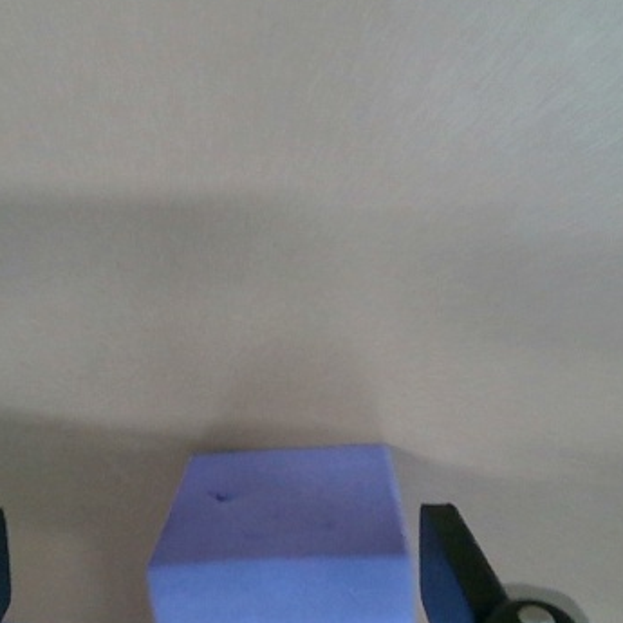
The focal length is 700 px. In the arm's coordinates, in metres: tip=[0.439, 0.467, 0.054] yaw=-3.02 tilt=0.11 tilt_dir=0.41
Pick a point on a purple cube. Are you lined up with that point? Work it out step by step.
Purple cube: pixel (282, 560)
Going straight down, the gripper lands at: (214, 519)
Offset right in the picture ~ 0.017 m
Offset up in the picture ~ -0.003 m
Picture right, in the arm's axes = (cos(yaw), sin(yaw)) = (cos(-3.02), sin(-3.02)) = (-0.993, -0.121)
Picture up, in the arm's axes = (-sin(yaw), cos(yaw)) = (0.121, -0.993)
Move = offset right * picture right + offset up * picture up = 0.017 * (-0.993, -0.121) + (-0.003) * (0.121, -0.993) = (-0.017, 0.001) m
Target = tip + move = (0.439, 0.467) + (-0.017, 0.001) = (0.422, 0.468) m
Length of the move = sqrt((-0.017)**2 + 0.001**2) = 0.017 m
Lined up (within 0.02 m)? 0.017 < 0.02, so yes
